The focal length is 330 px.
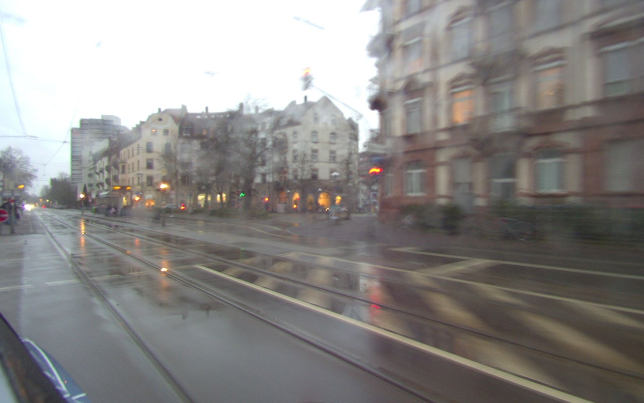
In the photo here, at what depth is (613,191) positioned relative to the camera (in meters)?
13.5

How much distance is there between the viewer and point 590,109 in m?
14.1

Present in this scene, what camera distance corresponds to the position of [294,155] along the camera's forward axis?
5417 cm

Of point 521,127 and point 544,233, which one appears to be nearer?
point 544,233

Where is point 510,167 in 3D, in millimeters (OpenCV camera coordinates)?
(9694, -1622, 16748)

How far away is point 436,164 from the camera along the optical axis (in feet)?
63.7

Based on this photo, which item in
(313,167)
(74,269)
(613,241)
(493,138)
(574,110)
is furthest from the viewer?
(313,167)

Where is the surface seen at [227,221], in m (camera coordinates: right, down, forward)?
(-8.00, 1.79, 29.89)

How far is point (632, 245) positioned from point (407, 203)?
11.5 metres

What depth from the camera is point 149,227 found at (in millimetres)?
21209

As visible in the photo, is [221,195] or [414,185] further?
[221,195]

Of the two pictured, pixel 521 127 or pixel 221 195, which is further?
pixel 221 195

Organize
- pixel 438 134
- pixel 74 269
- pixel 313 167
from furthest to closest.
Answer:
1. pixel 313 167
2. pixel 438 134
3. pixel 74 269

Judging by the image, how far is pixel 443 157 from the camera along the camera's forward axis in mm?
19188

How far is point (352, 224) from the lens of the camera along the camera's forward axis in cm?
2104

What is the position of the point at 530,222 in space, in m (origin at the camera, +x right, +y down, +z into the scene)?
(7.71, 0.77, 12.10)

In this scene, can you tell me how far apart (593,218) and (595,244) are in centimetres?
87

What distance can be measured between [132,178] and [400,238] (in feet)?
252

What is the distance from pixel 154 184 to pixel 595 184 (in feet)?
237

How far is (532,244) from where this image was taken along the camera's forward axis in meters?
11.8

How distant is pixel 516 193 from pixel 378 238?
793cm

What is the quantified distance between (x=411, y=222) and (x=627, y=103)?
1008cm

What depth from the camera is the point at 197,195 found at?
7038 centimetres
